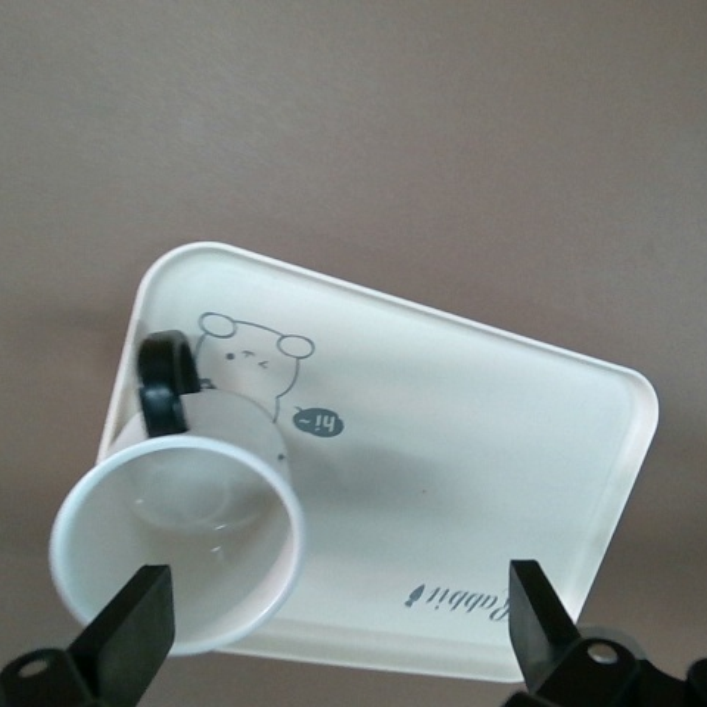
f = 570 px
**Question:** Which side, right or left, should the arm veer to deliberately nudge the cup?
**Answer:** left

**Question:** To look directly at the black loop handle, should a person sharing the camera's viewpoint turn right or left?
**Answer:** left

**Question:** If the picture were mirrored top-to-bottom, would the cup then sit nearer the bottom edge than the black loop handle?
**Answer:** no

